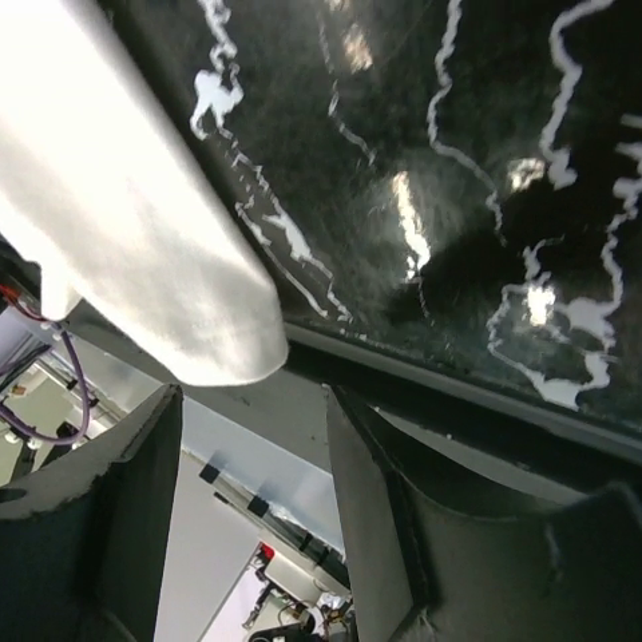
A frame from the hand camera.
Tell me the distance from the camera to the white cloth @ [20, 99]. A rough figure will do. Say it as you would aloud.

Twelve centimetres.

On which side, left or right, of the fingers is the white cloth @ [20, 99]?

Left.

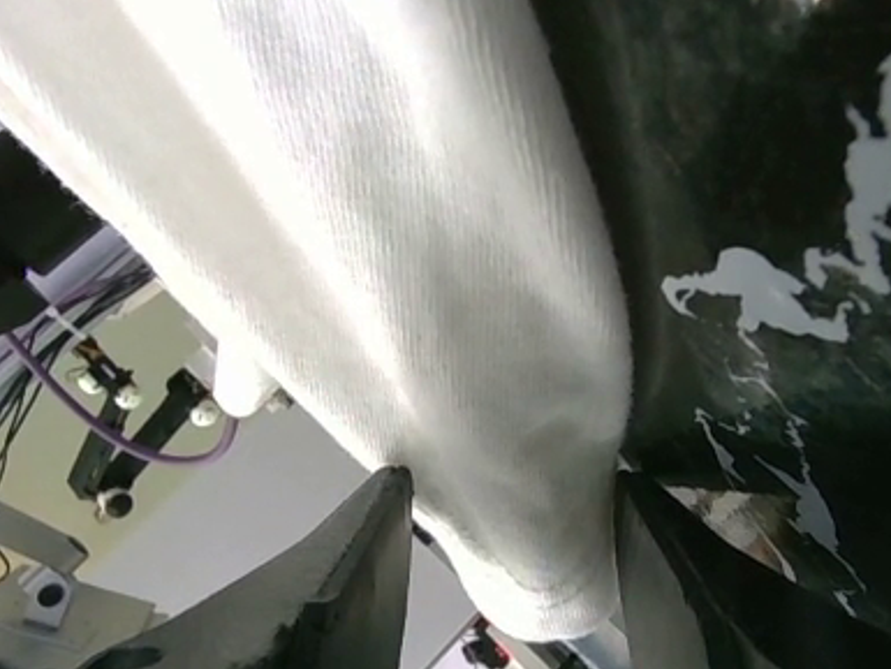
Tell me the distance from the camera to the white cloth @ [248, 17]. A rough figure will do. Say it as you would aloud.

Eight centimetres.

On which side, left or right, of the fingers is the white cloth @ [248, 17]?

Left.

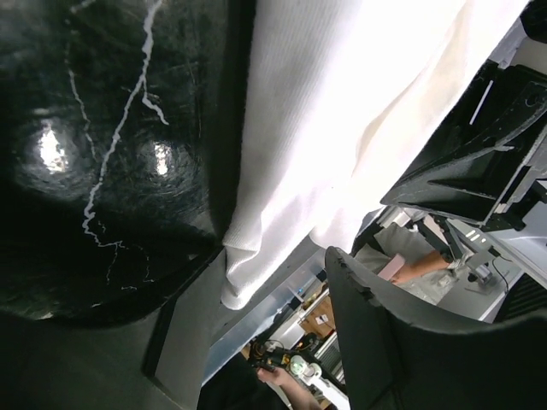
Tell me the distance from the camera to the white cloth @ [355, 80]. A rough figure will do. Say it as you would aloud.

Ten centimetres.

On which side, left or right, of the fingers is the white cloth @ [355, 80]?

Right.

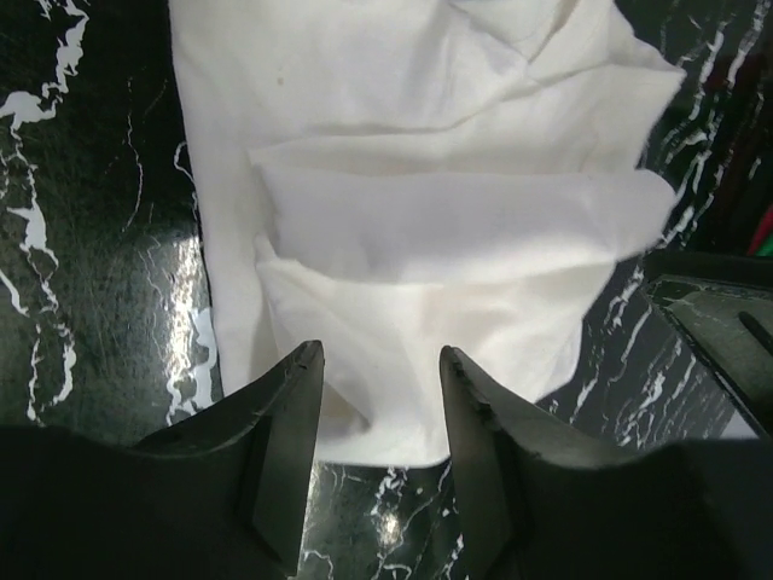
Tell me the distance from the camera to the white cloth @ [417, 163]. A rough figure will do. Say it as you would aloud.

Twenty centimetres.

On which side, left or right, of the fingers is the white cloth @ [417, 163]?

Right.

